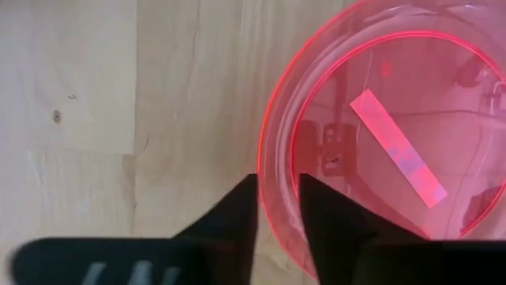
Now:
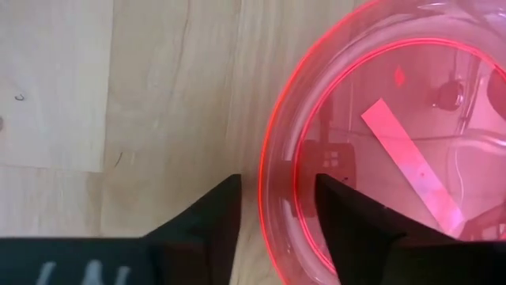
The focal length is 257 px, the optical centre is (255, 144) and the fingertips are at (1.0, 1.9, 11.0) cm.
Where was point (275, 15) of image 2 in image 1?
[272, 19]
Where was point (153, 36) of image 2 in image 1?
[170, 42]
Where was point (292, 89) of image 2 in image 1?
[287, 83]
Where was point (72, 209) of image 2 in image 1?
[113, 184]
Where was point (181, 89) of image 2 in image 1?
[194, 85]
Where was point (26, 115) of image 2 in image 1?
[77, 110]
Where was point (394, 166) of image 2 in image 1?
[381, 148]
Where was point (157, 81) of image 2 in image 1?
[174, 78]
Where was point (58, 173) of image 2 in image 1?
[101, 155]
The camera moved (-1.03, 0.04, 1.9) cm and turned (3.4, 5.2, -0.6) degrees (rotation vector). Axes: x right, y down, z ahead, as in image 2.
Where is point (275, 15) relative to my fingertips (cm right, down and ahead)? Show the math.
Same point in image 1: (272, 19)
Lens distortion: small
Without the rotation = (272, 19) rotated by (-3.4, -5.2, 0.6) degrees = (250, 38)
Shift in x = 250 - 275 = -25 px
Pixels from centre = 250 - 255 = -5 px
Depth = (focal length × move right - pixels from centre × move ahead) / shift = (257 × (-1.03) - (-5) × 1.9) / (-25) = (-264.71 - (-9.5)) / (-25) = -255.21 / (-25) = 10.2 cm
Right of the camera = (x - centre x) × depth / focal length = (275 - 255) × 10.2 / 257 = 0.8 cm
Down from the camera = (y - centre y) × depth / focal length = (15 - 144) × 10.2 / 257 = -5.1 cm
From the fingertips = (right, down, depth) - fingertips = (0.8, -5.1, 10.2) - (1.0, 1.9, 11.0) = (-0.2, -7.0, -0.8) cm
Would the fingertips close on that exact spot? no
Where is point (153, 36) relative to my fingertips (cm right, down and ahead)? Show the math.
Same point in image 1: (170, 42)
Lens distortion: small
Without the rotation = (170, 42) rotated by (-3.4, -5.2, 0.6) degrees = (146, 55)
Shift in y = 55 - 36 = 19 px
Pixels from centre = 55 - 144 = -89 px
Depth = (focal length × move down - pixels from centre × move ahead) / shift = (257 × 0.04 - (-89) × 1.9) / 19 = (10.28 - (-169.1)) / 19 = 179.38 / 19 = 9.4 cm
Right of the camera = (x - centre x) × depth / focal length = (153 - 255) × 9.4 / 257 = -3.7 cm
Down from the camera = (y - centre y) × depth / focal length = (36 - 144) × 9.4 / 257 = -4.0 cm
From the fingertips = (right, down, depth) - fingertips = (-3.7, -4.0, 9.4) - (1.0, 1.9, 11.0) = (-4.7, -5.9, -1.6) cm
Would the fingertips close on that exact spot? no
